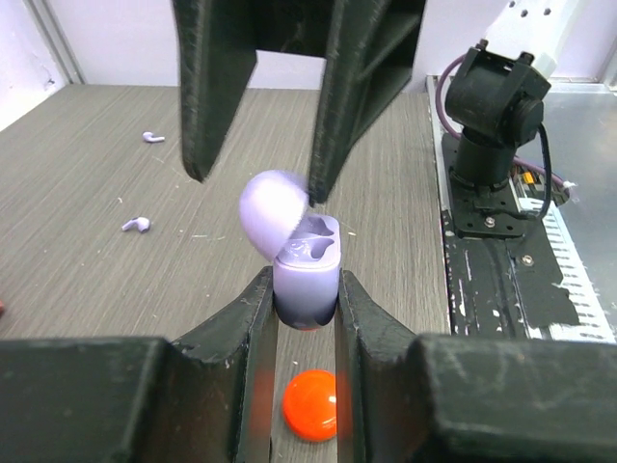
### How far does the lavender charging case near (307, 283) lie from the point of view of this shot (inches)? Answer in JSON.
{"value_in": 4.2}

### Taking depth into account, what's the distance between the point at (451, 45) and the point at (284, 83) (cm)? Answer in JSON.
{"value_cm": 29.8}

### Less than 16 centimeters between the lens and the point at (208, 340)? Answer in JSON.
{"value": true}

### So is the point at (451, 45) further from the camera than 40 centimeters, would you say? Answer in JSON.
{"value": true}

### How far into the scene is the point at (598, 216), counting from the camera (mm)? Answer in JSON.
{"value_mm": 411}

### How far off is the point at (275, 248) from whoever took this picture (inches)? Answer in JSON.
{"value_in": 4.3}

